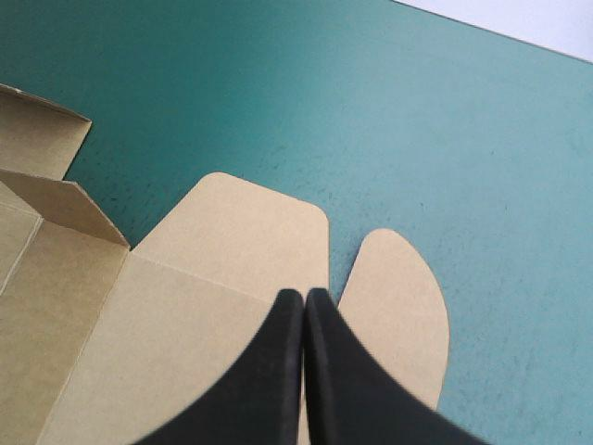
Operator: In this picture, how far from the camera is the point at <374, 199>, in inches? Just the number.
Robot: 16.9
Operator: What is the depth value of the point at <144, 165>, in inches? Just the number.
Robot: 17.4
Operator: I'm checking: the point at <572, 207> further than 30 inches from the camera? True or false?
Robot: false
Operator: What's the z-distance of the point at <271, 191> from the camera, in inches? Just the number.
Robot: 17.1
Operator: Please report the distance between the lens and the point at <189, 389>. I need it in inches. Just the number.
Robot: 14.6
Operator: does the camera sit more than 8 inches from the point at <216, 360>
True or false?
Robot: true
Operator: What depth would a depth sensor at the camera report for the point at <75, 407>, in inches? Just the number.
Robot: 14.6
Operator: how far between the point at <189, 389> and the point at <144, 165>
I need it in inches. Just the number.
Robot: 8.2
